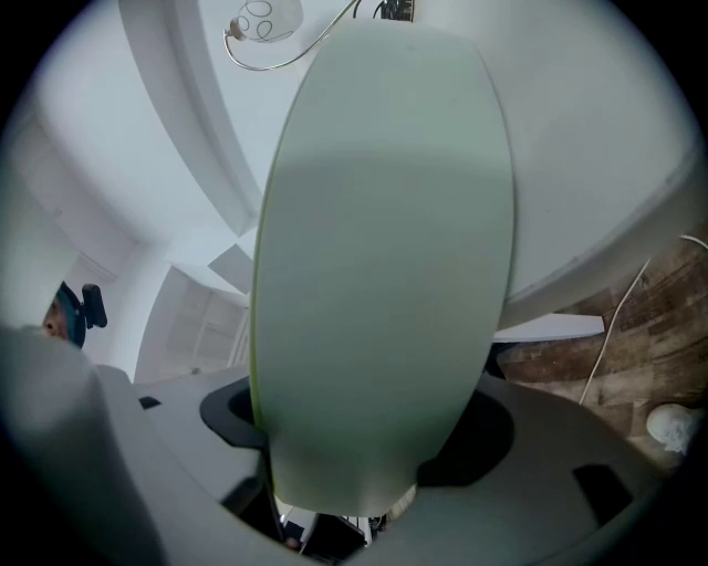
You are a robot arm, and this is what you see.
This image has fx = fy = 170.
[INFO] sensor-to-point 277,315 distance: 5 cm
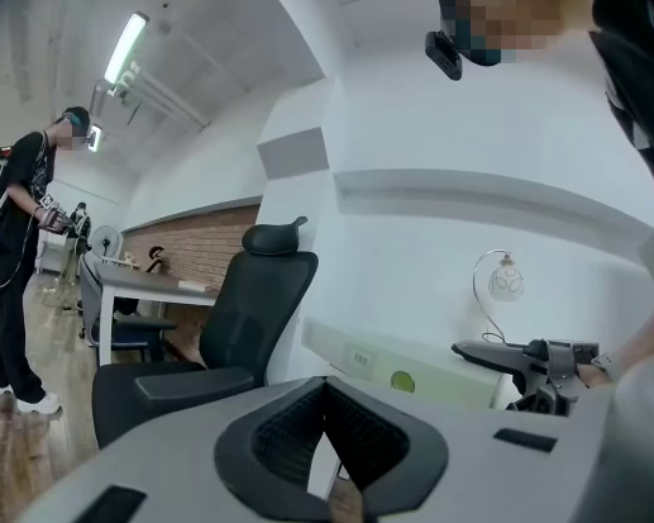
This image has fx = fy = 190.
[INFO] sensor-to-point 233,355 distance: 63 cm
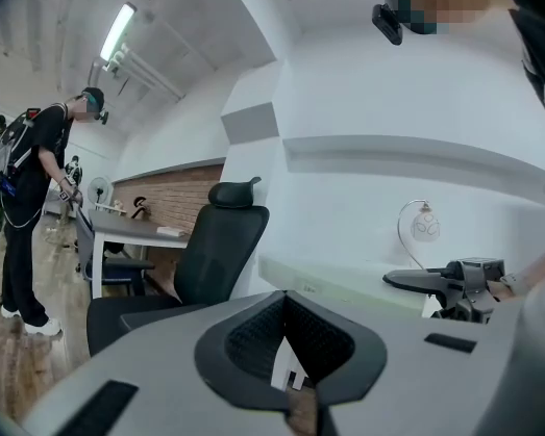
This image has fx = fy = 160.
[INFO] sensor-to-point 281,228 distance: 96 cm
